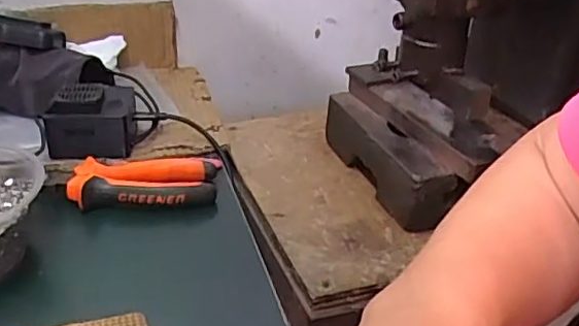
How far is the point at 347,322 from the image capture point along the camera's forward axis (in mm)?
455

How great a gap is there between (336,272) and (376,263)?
34 mm

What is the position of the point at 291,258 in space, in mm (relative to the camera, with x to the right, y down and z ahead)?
(0, 75, 482)

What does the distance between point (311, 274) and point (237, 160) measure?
0.18 m

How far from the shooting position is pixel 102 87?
0.56m

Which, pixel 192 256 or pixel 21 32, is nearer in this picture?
pixel 192 256

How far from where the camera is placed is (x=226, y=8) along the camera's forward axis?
75.8cm

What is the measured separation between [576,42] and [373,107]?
17.7 cm

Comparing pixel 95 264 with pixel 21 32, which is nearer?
pixel 95 264

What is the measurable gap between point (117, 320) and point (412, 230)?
0.26 m

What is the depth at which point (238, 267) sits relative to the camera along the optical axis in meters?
0.56

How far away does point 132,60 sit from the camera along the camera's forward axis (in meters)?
0.73

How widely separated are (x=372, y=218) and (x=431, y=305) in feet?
0.83

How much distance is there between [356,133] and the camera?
1.848ft

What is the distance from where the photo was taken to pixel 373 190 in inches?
22.74

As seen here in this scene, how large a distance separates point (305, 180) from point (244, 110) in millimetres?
274

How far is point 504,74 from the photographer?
0.58 m

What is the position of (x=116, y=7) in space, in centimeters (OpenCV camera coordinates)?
(-20.8, -18.6, 71.3)

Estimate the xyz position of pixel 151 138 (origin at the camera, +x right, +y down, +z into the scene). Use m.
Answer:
(-0.136, -0.024, 0.585)

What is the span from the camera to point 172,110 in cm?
64.7
